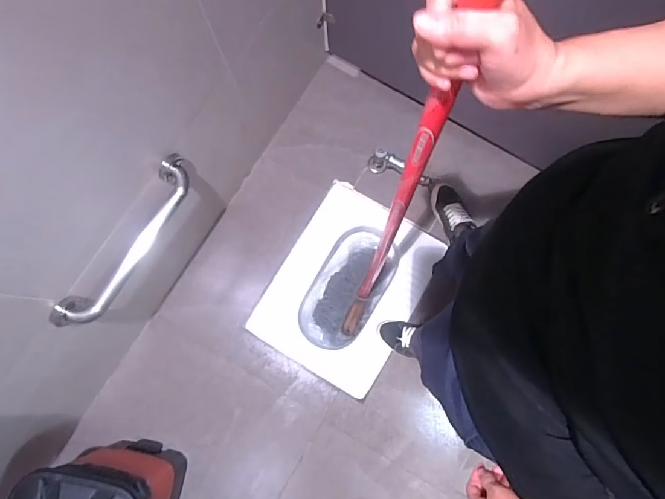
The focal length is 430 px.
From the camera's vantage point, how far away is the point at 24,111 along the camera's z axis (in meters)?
0.764

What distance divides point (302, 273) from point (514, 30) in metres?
1.134

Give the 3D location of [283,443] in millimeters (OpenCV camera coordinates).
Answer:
(-138, 555, 1224)

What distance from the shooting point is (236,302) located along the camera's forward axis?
51.82 inches

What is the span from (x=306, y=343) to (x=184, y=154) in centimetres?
62.4

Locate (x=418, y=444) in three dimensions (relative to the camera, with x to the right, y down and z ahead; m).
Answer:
(0.250, 0.566, 1.225)

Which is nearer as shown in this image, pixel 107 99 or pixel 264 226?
pixel 107 99

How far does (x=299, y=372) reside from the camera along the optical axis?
1.249 meters

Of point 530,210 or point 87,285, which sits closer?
point 530,210

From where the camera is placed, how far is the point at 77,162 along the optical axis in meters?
0.858

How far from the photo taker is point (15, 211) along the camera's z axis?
2.655 ft

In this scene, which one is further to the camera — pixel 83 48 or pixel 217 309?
pixel 217 309

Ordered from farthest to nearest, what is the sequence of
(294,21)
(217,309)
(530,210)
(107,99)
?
(217,309) > (294,21) > (107,99) > (530,210)

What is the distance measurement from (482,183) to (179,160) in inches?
35.76

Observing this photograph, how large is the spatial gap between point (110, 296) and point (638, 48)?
0.959 m

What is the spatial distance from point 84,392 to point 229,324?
41.4 centimetres

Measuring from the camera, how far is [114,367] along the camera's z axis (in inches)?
48.92

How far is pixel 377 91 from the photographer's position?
4.634ft

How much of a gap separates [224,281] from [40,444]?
25.01 inches

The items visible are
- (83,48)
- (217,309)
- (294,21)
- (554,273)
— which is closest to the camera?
(554,273)

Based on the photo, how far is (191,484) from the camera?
1.213 metres

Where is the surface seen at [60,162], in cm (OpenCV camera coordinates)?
(-51.9, -16.7, 83.9)

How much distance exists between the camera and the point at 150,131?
0.928 metres
